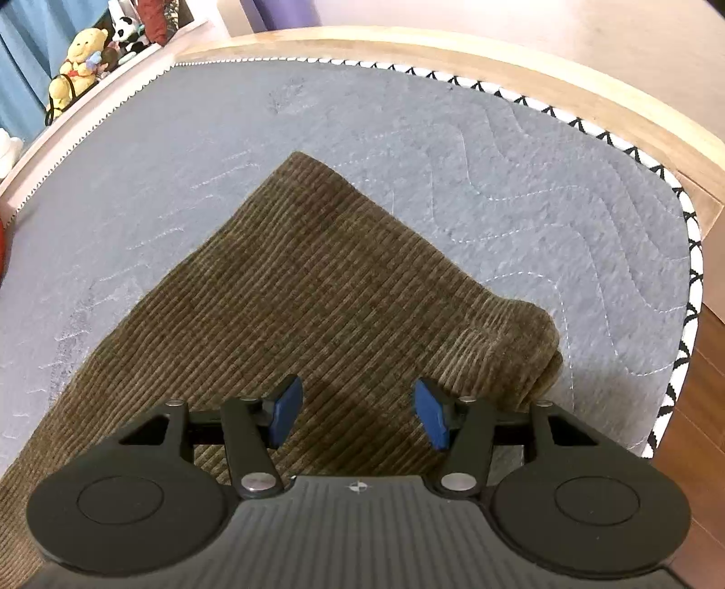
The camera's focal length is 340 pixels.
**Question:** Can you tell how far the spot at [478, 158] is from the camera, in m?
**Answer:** 0.243 meters

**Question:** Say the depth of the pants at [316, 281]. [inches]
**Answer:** 7.8 inches

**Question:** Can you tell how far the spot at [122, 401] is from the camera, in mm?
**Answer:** 187 millimeters

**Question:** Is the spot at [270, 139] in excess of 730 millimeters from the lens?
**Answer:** No

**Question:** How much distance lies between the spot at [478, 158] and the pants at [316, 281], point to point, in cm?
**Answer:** 16.4 centimeters

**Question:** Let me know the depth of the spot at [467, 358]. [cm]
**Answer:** 13.9 centimeters

